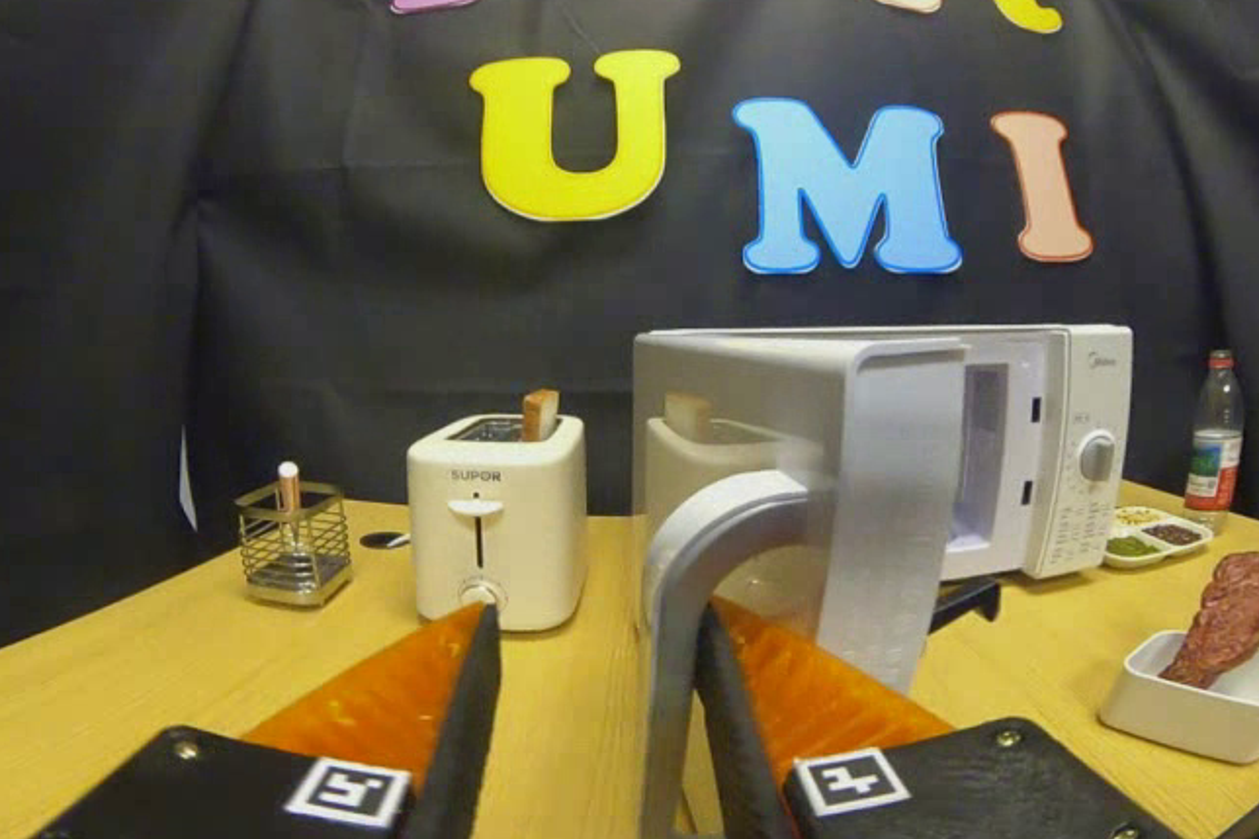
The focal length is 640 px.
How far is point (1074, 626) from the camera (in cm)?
32.1
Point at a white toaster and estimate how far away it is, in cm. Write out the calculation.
Location: (499, 489)
Opposite edges: (411, 523), (583, 523)
Span in the image = 583 - 411 = 172 px
Real span ≈ 12.3 cm
Distance from the camera = focal length * real span / span in the image = 640 * 12.3 / 172 = 45.8 cm
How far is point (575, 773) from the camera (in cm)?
25.4
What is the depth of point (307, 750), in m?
0.07
